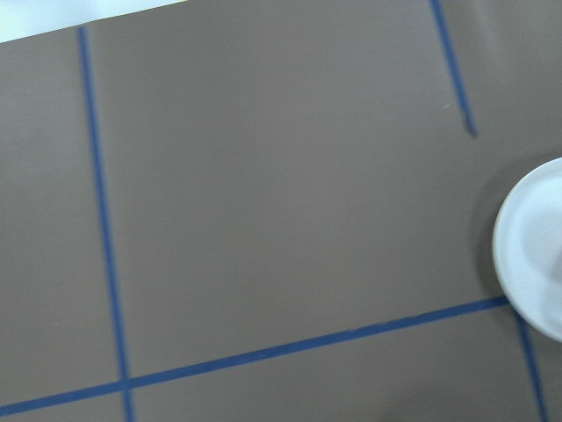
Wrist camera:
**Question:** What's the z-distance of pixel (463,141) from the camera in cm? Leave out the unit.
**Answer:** 44.0

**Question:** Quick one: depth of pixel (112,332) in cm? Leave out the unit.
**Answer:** 42.1

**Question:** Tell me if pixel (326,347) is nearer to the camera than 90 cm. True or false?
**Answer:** True.

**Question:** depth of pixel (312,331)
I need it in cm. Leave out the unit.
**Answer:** 41.7

